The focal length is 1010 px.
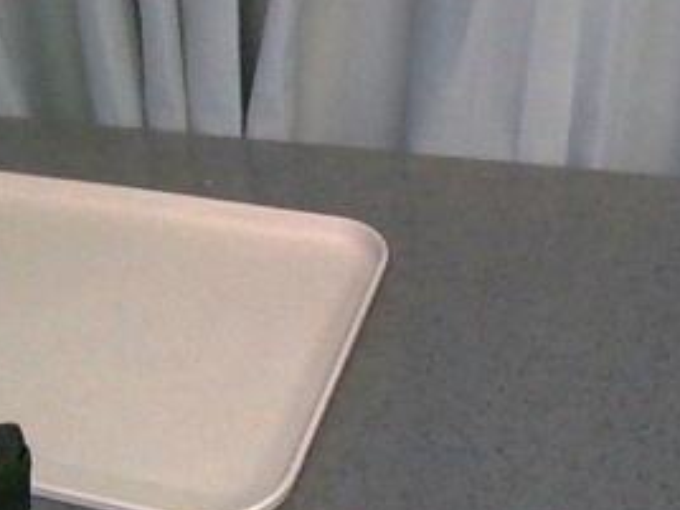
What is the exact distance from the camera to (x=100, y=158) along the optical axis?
2.215 ft

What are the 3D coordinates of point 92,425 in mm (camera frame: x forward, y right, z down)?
(456, -110, 76)

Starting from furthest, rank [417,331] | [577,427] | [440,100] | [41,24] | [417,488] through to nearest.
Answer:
[41,24], [440,100], [417,331], [577,427], [417,488]

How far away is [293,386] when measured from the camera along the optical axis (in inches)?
18.76

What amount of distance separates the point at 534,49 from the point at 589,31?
0.036 metres

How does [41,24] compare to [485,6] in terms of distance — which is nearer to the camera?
[485,6]

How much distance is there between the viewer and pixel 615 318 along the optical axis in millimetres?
512

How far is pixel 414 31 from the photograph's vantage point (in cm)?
62.0

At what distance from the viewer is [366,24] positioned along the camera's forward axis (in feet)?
2.101

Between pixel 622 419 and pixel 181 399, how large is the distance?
201 mm

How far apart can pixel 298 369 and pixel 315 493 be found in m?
0.080

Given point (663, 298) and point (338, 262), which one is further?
point (338, 262)

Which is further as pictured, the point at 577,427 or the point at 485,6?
the point at 485,6

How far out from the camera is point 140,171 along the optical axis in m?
0.660

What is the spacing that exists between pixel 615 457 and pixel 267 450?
0.150 meters

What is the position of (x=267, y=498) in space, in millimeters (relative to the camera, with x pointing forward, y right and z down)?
(412, -29, 98)

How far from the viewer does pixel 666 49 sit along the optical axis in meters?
0.610

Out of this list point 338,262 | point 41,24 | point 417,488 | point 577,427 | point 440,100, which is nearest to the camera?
point 417,488

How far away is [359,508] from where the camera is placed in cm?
41.2

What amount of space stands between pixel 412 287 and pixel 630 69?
20.5 centimetres

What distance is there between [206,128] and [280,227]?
0.145 metres

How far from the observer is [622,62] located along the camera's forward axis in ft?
1.990

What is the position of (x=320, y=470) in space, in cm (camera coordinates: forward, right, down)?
(43.0, -0.8, 9.1)
